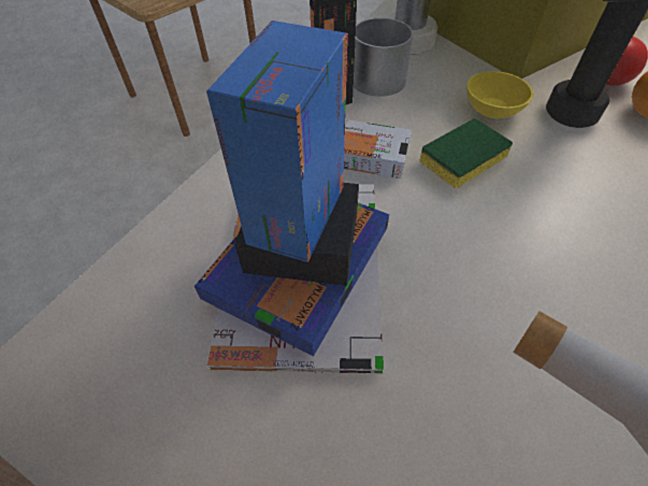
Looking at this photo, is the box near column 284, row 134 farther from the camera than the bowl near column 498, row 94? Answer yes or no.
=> no
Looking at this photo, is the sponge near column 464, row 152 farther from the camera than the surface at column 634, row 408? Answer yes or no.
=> yes
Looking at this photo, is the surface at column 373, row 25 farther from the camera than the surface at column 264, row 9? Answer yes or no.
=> no
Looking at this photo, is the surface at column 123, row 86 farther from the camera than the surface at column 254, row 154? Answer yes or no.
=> yes
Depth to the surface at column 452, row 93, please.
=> The camera is separated from the surface at column 452, row 93 by 667 mm.
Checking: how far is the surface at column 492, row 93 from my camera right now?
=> The surface at column 492, row 93 appears at a camera distance of 651 mm.
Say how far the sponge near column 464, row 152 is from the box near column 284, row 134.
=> The distance of the sponge near column 464, row 152 from the box near column 284, row 134 is about 349 mm.
